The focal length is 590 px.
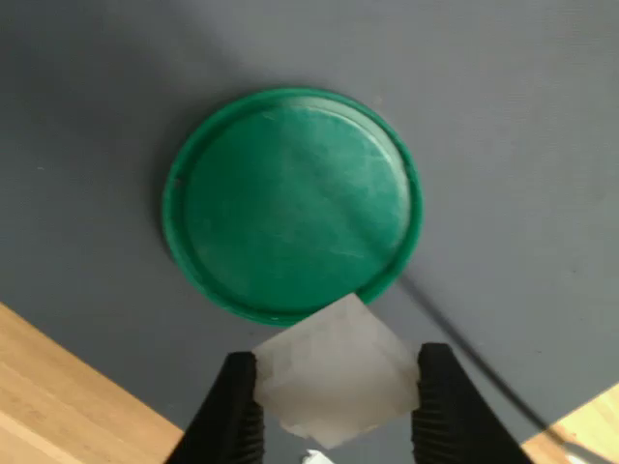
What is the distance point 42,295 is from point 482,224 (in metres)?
0.160

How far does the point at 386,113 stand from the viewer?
19.2 cm

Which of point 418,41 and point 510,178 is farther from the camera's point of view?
point 510,178

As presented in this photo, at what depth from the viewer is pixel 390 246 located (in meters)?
0.209

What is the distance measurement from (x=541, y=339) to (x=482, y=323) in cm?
2.7

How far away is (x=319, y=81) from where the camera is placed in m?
0.186

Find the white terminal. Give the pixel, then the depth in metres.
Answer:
(335, 372), 0.114 metres

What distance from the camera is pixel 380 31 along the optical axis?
18.1 centimetres

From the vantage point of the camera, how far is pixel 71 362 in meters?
0.227

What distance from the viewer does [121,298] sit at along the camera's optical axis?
0.215 metres

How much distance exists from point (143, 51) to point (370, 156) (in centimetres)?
7.8

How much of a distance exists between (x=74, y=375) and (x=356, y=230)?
0.406ft

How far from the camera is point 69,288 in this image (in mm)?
211

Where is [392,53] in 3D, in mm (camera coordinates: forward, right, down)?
(184, 26, -56)

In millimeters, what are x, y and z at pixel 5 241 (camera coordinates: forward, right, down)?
(201, -103, 3)

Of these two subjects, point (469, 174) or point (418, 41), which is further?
point (469, 174)

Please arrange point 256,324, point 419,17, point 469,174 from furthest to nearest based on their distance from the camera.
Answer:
point 256,324, point 469,174, point 419,17

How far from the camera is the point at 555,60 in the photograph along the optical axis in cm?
19.0
